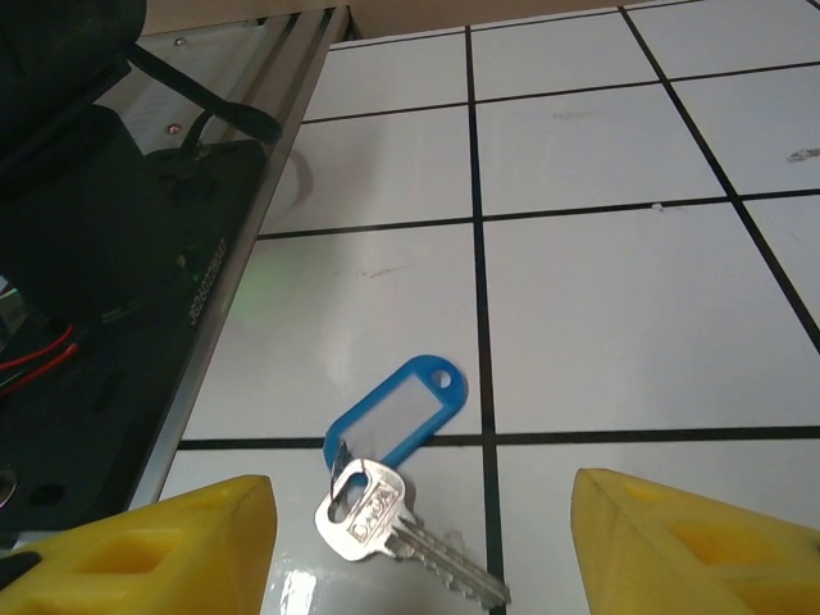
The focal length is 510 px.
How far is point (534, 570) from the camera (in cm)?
12.3
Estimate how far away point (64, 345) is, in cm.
18.2
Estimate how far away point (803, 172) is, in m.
0.20
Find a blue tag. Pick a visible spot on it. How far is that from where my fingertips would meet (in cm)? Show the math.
Where the fingertips would meet: pixel (420, 499), depth ≈ 9.3 cm
Blue tag: pixel (395, 413), depth ≈ 15.6 cm
Forward = object depth - fingertip depth = 15.6 - 9.3 = 6.3 cm
Right of the fingertips ≈ -0.6 cm
Down from the fingertips ≈ -0.4 cm
Straight-line distance = √(forward² + right² + down²) = √(6.3² + (-0.6)² + (-0.4)²) = 6.3 cm
